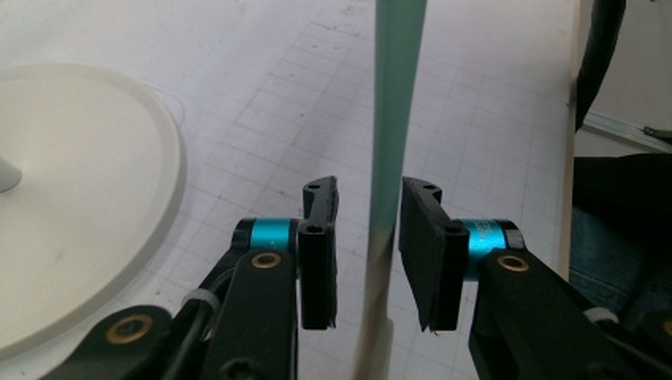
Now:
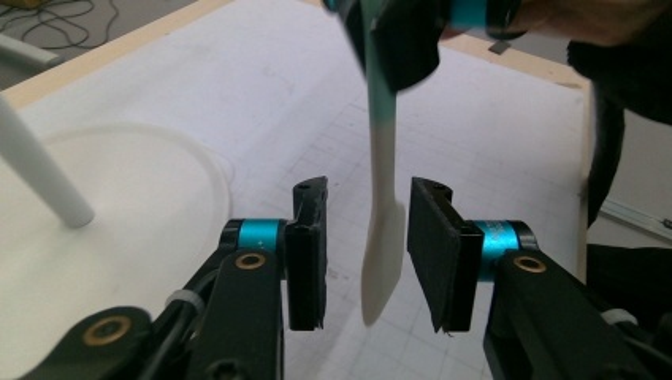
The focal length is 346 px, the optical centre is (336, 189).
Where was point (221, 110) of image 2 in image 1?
[161, 40]
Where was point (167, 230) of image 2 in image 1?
[111, 184]
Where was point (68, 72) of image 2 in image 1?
out of view
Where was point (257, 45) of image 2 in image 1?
out of view
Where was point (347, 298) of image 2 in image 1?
hidden
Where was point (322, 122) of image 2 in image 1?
[281, 46]
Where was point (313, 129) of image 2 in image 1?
[270, 54]
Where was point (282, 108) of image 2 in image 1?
[233, 32]
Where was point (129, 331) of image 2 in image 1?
on the gripper
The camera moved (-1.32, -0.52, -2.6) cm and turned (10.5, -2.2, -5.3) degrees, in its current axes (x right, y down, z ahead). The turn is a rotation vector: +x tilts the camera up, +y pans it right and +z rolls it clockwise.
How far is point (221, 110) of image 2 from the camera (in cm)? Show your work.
In image 1: (161, 40)
Lens distortion: small
With the camera's turn undone = (161, 40) rotated by (-10.5, 2.2, 5.3) degrees = (198, 99)
Shift in x = 198 - 221 = -23 px
Pixels from centre = 198 - 336 = -138 px
Depth = (focal length * move right - pixels from centre * move ahead) / shift = (346 * (-1.32) - (-138) * (-2.6)) / (-23) = (-456.72 - 358.8) / (-23) = -815.52 / (-23) = 35.5 cm
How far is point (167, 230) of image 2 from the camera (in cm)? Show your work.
In image 1: (111, 184)
Lens distortion: small
With the camera's turn undone = (111, 184) rotated by (-10.5, 2.2, 5.3) degrees = (126, 227)
Shift in x = 126 - 167 = -41 px
Pixels from centre = 126 - 336 = -210 px
Depth = (focal length * move right - pixels from centre * move ahead) / shift = (346 * (-1.32) - (-210) * (-2.6)) / (-41) = (-456.72 - 546) / (-41) = -1002.72 / (-41) = 24.5 cm
